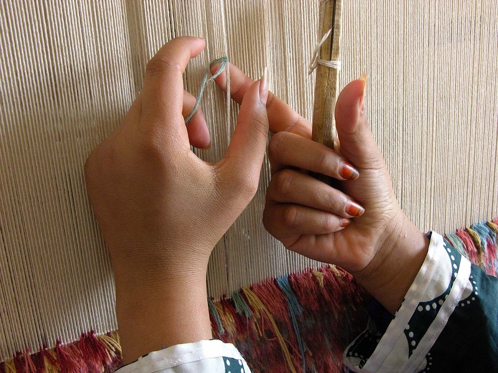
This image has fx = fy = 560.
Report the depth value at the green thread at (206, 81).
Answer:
Estimated at 0.34 m.
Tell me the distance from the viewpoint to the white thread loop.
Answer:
Around 0.32 m.
